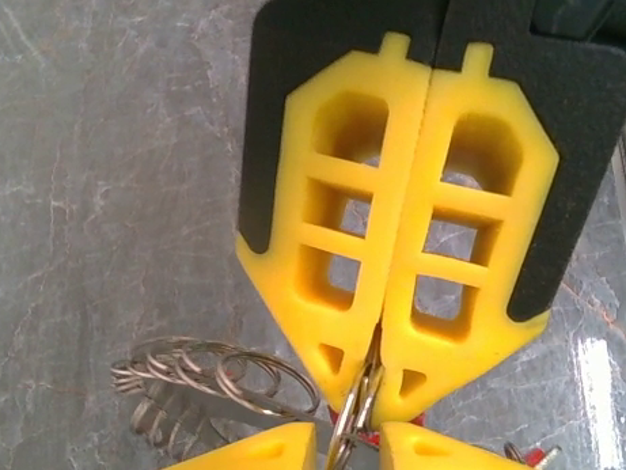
The surface at column 376, row 182 appears at a camera distance of 8 cm.
A straight line from the surface at column 376, row 182 to the surface at column 139, row 0 would be 48 cm long.
Of the surface at column 577, row 76 and the surface at column 625, row 200, the more distant from the viewpoint is the surface at column 625, row 200.
